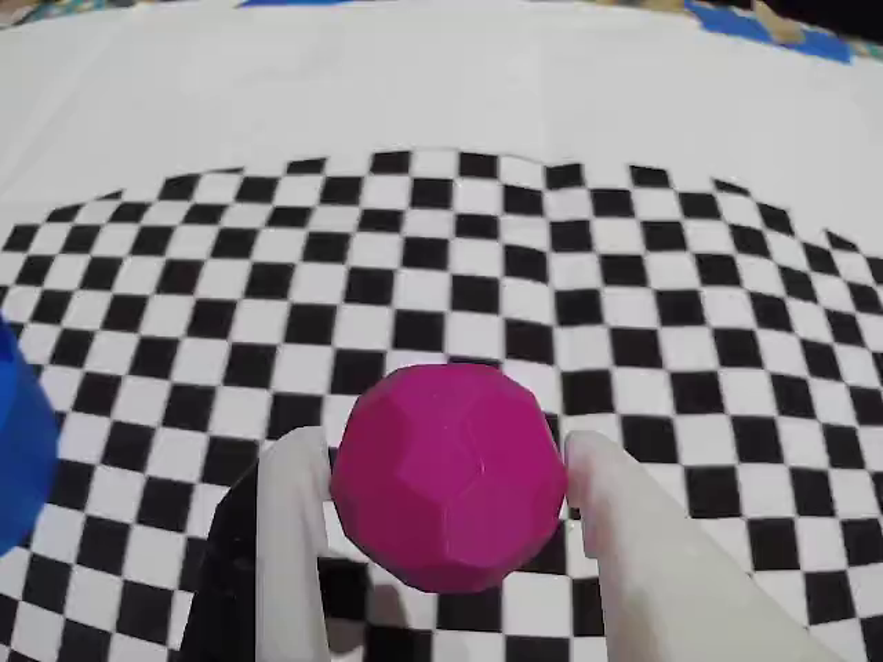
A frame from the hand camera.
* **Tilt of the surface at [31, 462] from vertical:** 0°
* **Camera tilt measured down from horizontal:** 50°
